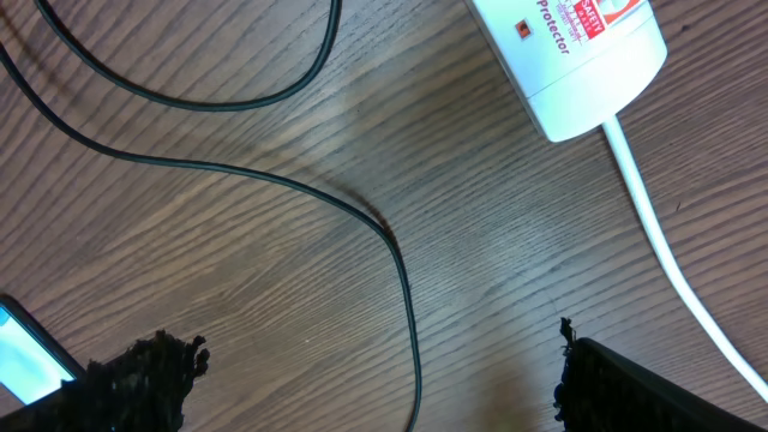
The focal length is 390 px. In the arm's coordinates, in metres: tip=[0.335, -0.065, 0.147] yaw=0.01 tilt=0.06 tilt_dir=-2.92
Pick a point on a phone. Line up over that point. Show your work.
Phone: pixel (39, 365)
Spot straight below the gripper: (396, 162)
Gap right in the picture ~ -0.297 m
Gap up in the picture ~ -0.182 m
Picture right, in the arm's axes = (cos(yaw), sin(yaw)) = (cos(0.01), sin(0.01)) = (1.000, 0.010)
Picture up, in the arm's axes = (-sin(yaw), cos(yaw)) = (-0.010, 1.000)
Move = gap right * picture right + gap up * picture up = -0.297 * (1.000, 0.010) + (-0.182) * (-0.010, 1.000) = (-0.295, -0.185) m
New position = tip + move = (0.335, -0.065) + (-0.295, -0.185) = (0.040, -0.250) m
Distance to move = sqrt((-0.295)**2 + (-0.185)**2) = 0.348 m
Lined up before the move (within 0.02 m)? 0.348 >= 0.02, so no
